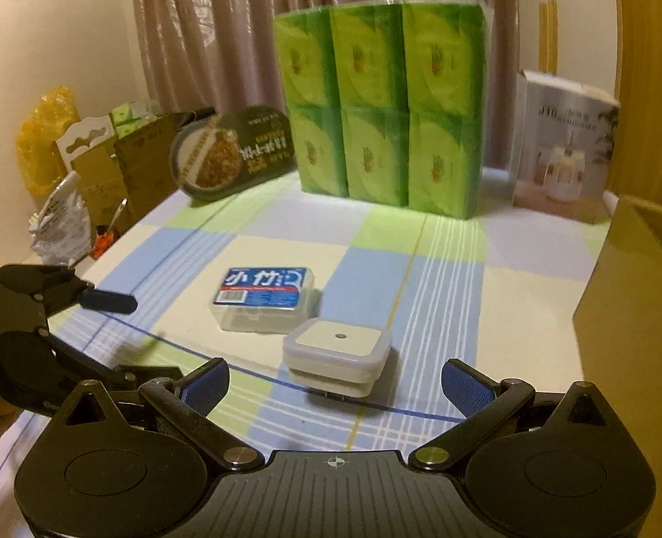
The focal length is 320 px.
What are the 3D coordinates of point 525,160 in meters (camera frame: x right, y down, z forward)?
(0.249, -0.142, 0.352)

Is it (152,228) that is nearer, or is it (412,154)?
(412,154)

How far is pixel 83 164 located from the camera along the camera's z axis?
2.850 ft

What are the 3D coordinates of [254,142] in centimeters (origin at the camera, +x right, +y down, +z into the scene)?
(-12.1, -20.0, 48.2)

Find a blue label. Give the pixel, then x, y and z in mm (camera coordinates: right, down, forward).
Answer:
(263,298), at (-54, 24, 258)

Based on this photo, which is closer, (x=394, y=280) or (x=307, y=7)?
(x=394, y=280)

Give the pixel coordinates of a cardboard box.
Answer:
[638, 278]

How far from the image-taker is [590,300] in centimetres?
20.3

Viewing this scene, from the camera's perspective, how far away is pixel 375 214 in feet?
1.321

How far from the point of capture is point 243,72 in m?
1.277

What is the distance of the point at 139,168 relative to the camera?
3.166 ft

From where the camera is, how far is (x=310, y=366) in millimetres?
189

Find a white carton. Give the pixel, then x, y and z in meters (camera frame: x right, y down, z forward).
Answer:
[559,151], at (0.285, -0.151, 0.317)

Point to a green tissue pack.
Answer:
(380, 102)

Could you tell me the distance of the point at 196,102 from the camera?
147.1cm

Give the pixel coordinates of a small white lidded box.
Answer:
[337,355]

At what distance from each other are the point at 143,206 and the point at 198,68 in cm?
85.1

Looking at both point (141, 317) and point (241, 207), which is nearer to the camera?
point (141, 317)

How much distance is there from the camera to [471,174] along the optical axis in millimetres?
341

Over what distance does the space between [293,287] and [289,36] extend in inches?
12.06

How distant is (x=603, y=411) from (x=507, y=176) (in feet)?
1.622

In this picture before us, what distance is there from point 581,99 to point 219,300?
0.454 metres
